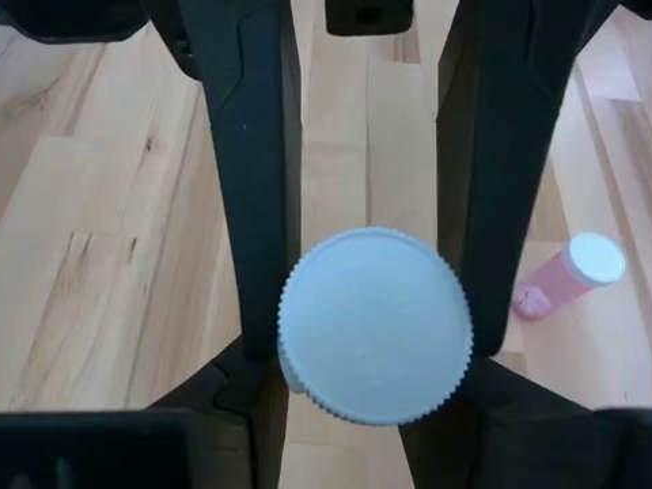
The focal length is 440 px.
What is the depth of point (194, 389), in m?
0.065
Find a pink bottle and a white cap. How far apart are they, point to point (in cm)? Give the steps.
Pink bottle: at (586, 266), depth: about 20.3 cm
White cap: at (375, 334), depth: about 5.8 cm
Offset in the image plane: about 12.5 cm
Depth offset = 20.3 - 5.8 = 14.5 cm
Total distance = sqrt(offset in the image plane^2 + depth offset^2) = sqrt(12.5^2 + 14.5^2) = 19.1 cm
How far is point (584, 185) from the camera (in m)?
0.303
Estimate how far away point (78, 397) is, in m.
0.219
